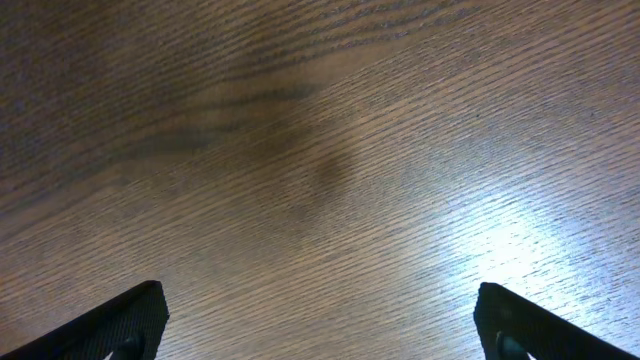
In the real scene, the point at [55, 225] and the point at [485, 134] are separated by 8.3 inches, point to point.
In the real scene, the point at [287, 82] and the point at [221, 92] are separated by 1.2 inches, point to point.
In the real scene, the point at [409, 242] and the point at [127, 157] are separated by 5.5 inches, point to point.
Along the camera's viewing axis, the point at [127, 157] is 6.0 inches out.
